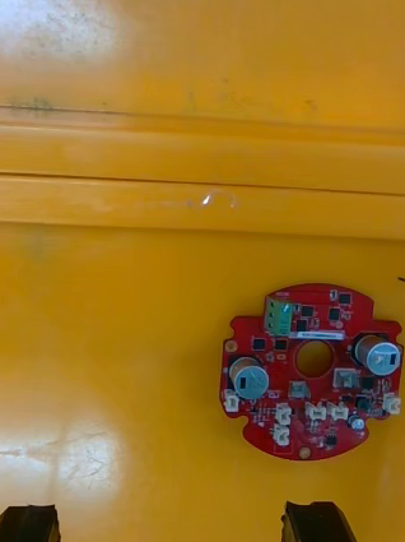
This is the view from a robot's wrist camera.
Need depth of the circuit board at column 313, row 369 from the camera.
Estimated at 25.4 cm.
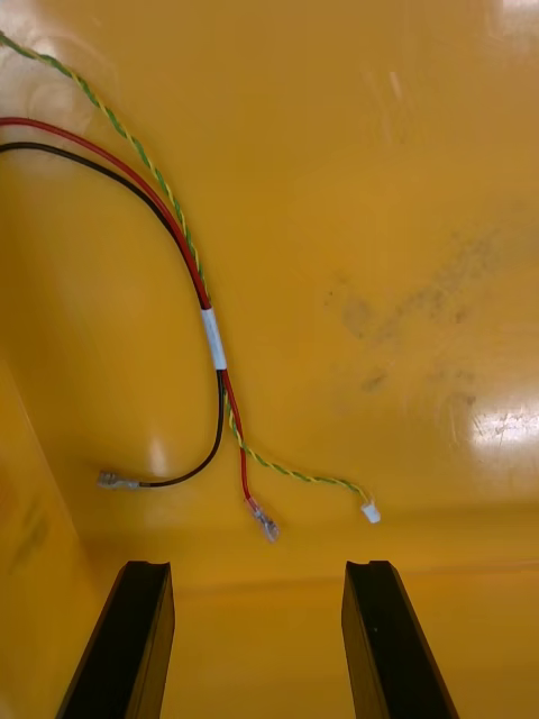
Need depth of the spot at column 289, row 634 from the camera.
Estimated at 20.3 cm.
